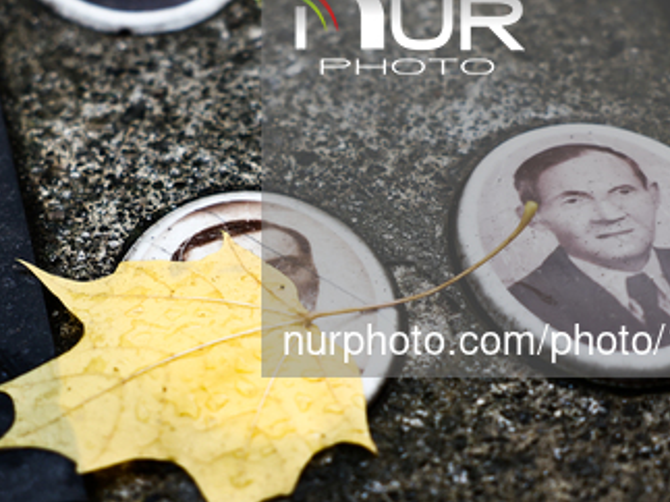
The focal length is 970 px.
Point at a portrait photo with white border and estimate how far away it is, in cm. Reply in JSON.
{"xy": [606, 249], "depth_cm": 24.1}
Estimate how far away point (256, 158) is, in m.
0.26
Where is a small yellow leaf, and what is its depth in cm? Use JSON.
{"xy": [187, 380], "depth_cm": 22.1}
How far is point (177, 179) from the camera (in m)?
0.26
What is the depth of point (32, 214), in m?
0.26
